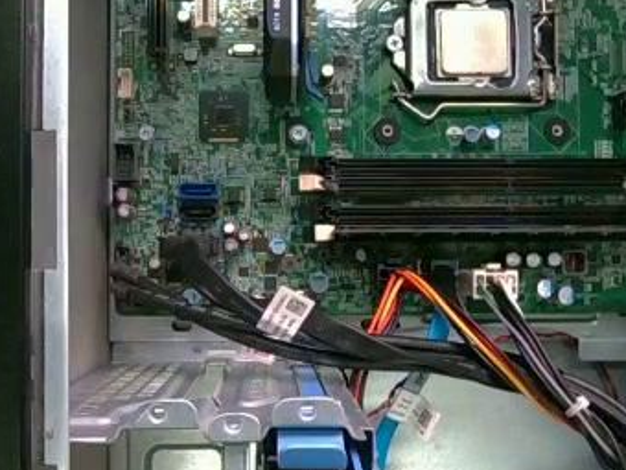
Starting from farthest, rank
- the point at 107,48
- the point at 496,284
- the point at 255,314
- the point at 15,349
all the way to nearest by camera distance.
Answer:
the point at 107,48
the point at 496,284
the point at 255,314
the point at 15,349

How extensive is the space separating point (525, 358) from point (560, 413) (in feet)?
0.075

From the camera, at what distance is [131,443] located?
0.323 meters

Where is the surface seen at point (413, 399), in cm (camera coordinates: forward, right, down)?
(28.2, 3.9, 6.3)

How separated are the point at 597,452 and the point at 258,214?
0.162 meters

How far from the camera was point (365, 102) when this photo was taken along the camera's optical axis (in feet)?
1.058

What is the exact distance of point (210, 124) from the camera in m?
0.317

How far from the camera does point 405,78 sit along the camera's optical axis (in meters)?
0.322

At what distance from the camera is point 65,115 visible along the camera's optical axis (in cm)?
16.5

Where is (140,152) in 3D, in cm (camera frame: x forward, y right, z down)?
(31.2, -7.4, -3.6)

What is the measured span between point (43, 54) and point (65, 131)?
1.8 cm

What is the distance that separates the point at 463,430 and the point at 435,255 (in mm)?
86

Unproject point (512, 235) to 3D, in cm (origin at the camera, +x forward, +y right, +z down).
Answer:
(31.5, 8.5, 0.0)

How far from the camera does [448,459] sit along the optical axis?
33.6 cm

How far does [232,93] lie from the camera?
0.319m

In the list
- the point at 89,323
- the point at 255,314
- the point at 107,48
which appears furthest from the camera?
the point at 107,48

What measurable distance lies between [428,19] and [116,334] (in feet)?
0.638

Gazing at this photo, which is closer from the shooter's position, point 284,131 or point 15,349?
point 15,349

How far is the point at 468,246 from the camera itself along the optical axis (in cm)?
31.7

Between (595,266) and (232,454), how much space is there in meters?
0.211

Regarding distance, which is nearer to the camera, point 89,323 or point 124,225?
point 89,323

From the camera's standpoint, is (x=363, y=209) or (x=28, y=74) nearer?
(x=28, y=74)

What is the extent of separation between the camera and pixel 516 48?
32.4 cm
